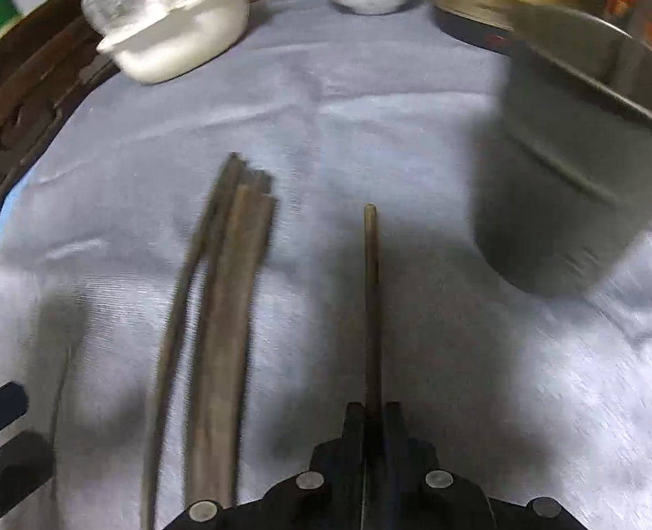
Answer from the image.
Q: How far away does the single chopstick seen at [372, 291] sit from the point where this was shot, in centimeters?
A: 14.0 cm
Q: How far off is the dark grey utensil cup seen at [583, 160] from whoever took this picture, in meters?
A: 0.068 m
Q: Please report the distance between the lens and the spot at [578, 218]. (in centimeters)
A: 8.3 cm
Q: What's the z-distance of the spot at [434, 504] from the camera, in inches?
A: 2.5 in
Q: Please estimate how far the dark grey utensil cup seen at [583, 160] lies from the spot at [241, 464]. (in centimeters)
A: 15.3 cm
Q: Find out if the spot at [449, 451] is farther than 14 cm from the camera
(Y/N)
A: N
